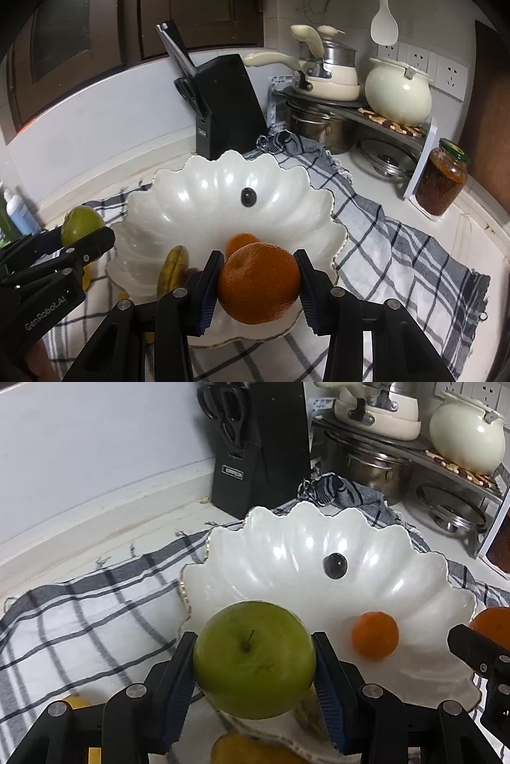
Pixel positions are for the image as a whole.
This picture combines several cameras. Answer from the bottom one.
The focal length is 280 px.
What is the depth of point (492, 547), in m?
0.38
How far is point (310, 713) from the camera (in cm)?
17.5
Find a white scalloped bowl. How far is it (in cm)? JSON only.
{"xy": [278, 548], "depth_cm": 31.6}
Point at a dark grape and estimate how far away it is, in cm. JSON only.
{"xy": [336, 564], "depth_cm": 31.2}
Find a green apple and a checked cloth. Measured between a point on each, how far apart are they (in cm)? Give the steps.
Green apple: pixel (255, 659), depth: about 8.7 cm
Checked cloth: pixel (75, 612), depth: about 26.3 cm
Offset in the image plane: about 20.1 cm
Depth offset = 26.3 - 8.7 = 17.6 cm
Distance = sqrt(offset in the image plane^2 + depth offset^2) = sqrt(20.1^2 + 17.6^2) = 26.7 cm
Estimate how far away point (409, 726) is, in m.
0.06
